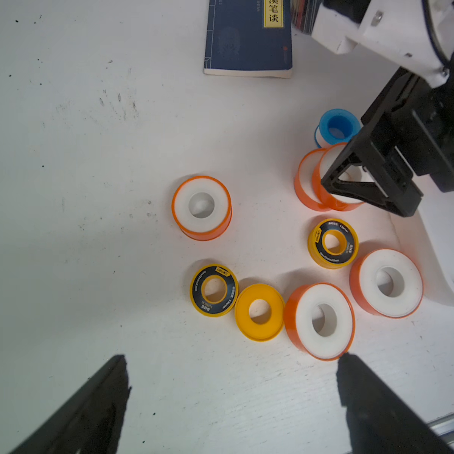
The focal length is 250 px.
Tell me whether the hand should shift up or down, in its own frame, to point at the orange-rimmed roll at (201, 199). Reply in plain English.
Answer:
To aim directly at the orange-rimmed roll at (201, 199), the end effector must shift, in its own frame, down.
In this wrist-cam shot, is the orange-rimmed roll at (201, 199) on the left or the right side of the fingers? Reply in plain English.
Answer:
The lateral correction needed for the orange-rimmed roll at (201, 199) is to the left.
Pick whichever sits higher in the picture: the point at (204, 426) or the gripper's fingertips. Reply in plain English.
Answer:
The gripper's fingertips are higher in the picture.
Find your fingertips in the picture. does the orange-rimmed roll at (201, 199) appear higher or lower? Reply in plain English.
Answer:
The orange-rimmed roll at (201, 199) is higher in the picture.
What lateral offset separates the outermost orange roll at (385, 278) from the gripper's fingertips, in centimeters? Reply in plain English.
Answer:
The lateral move that lines the hand up with the outermost orange roll at (385, 278) is 17.4 centimetres right.
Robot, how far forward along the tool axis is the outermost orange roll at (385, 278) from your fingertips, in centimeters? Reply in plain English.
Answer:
In the pointing direction, the distance still to close between the jaws and the outermost orange roll at (385, 278) is 18.3 centimetres.
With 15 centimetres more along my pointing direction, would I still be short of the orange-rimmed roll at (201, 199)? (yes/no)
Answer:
Yes.
